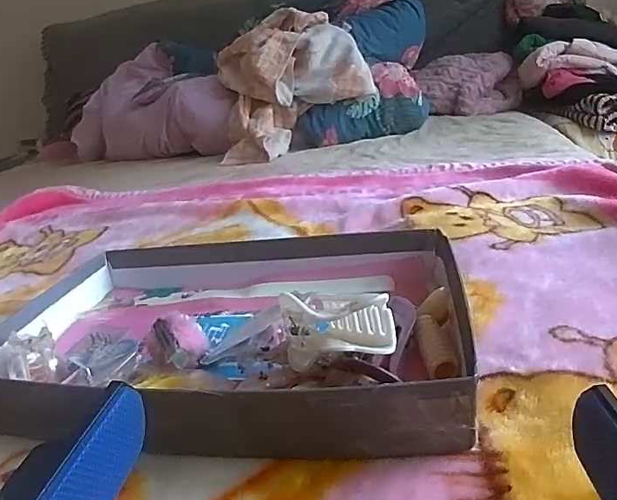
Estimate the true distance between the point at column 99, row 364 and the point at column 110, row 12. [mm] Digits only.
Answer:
2481
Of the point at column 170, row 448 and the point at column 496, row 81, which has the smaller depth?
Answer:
point at column 170, row 448
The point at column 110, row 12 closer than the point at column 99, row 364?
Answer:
No.
